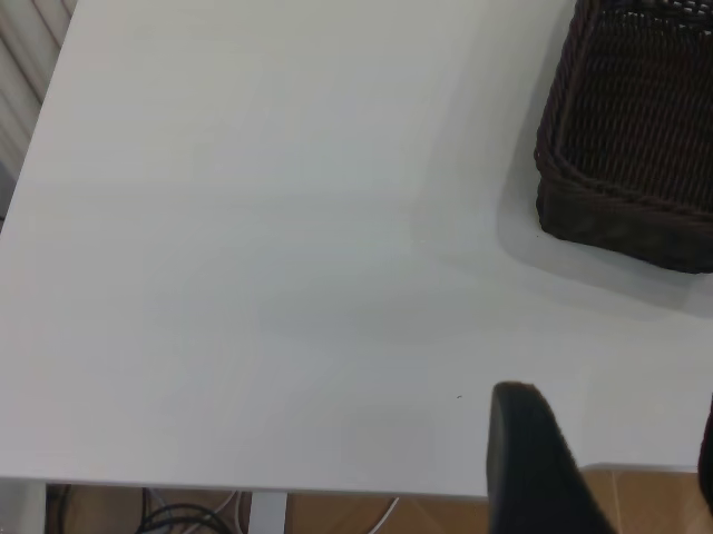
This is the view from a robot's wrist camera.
### Measure the straight-line distance from pixel (535,336) to pixel (223,446).
1. 12 centimeters
2. 23 centimeters
3. 17 centimeters
4. 33 centimeters
2

### What's the distance from my viewpoint to pixel (303,364)?
1. 7 centimeters
2. 25 centimeters
3. 49 centimeters
4. 13 centimeters
3

### how much further is the black basket seen at (630,134) than pixel (223,446) from the cam
1. 22 centimeters
2. 88 centimeters
3. 11 centimeters
4. 44 centimeters
3

### I'd like to know which is nearer the camera: pixel (657,249) or pixel (174,97).
1. pixel (657,249)
2. pixel (174,97)
1

### Report the point-to-point distance between the black basket seen at (630,134) and pixel (657,249).
1. 18 centimeters
2. 12 centimeters
2

### Let me know whether pixel (667,72) is farther from the camera than 25 centimeters.
1. Yes
2. No
1

### Does pixel (535,336) lie beyond 100 centimeters of the camera?
1. No
2. Yes
1

